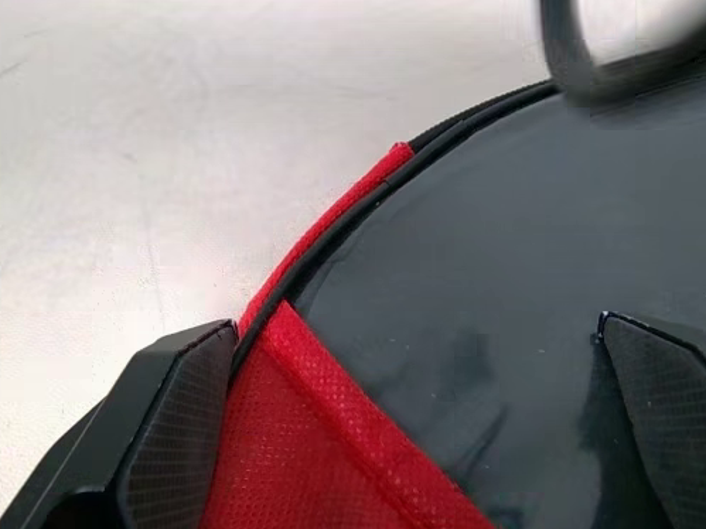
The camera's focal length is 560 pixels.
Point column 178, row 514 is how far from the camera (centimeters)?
About 7.1 centimeters.
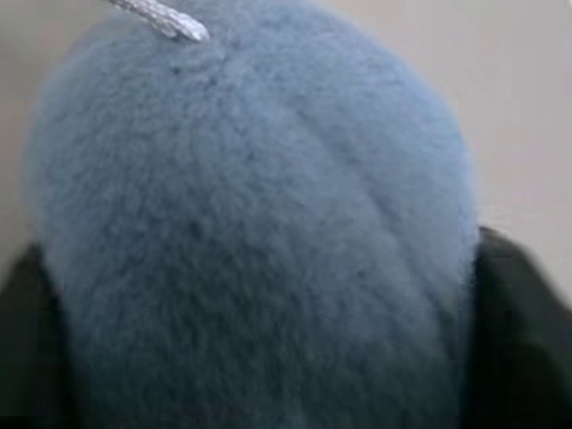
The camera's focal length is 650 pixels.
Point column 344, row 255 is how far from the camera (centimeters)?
About 6.9 centimeters.
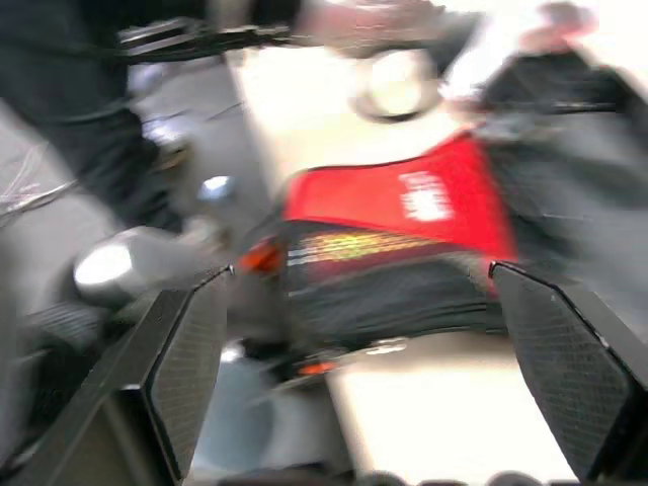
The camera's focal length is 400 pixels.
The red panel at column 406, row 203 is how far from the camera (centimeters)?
About 25.3 centimeters.
